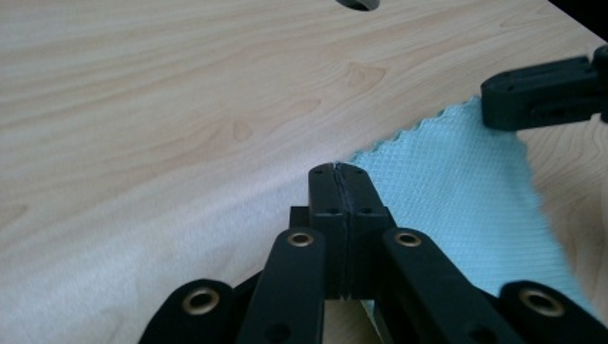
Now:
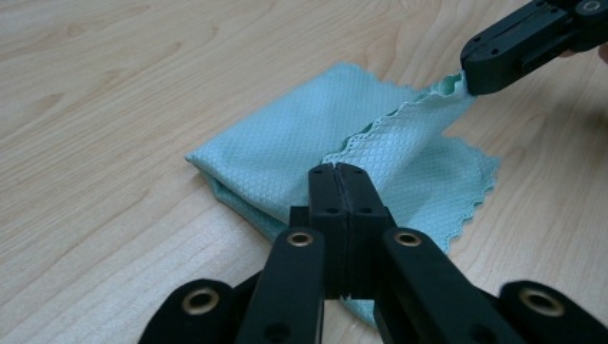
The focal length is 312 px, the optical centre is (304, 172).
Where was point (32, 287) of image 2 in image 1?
out of view
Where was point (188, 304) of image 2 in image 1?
on the gripper
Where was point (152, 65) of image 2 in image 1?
hidden
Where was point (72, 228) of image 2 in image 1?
out of view
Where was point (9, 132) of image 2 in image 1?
hidden
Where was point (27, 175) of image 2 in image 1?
out of view
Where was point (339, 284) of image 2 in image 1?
on the gripper
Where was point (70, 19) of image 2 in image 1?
[235, 109]
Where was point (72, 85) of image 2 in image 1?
[244, 231]
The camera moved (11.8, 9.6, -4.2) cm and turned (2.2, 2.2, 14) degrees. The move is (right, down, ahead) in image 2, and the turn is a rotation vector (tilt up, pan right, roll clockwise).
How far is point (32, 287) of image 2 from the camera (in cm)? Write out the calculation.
In image 1: out of view, so can't triangulate
Depth ~ 12.5 cm
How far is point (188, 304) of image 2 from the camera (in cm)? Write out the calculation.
In image 1: it moves with the camera, so can't triangulate
Depth ~ 5.7 cm
